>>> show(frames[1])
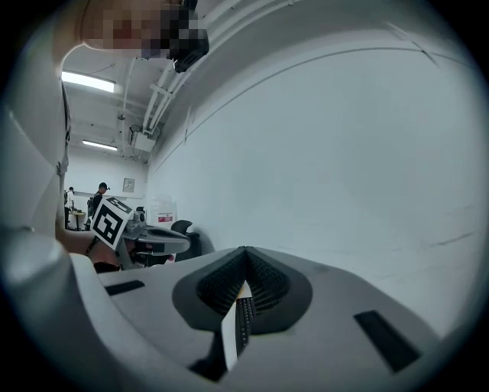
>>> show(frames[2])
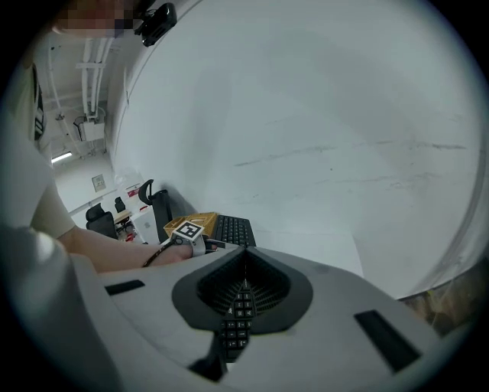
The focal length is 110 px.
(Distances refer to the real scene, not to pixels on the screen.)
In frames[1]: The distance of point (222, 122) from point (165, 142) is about 2.083 meters.
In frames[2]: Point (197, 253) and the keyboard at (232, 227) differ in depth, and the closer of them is point (197, 253).
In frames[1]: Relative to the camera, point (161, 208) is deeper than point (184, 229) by 0.373 meters.
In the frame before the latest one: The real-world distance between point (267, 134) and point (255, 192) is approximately 0.328 meters.
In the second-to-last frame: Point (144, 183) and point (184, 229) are 4.840 meters apart.
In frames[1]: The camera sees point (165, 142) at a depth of 2.110 meters.
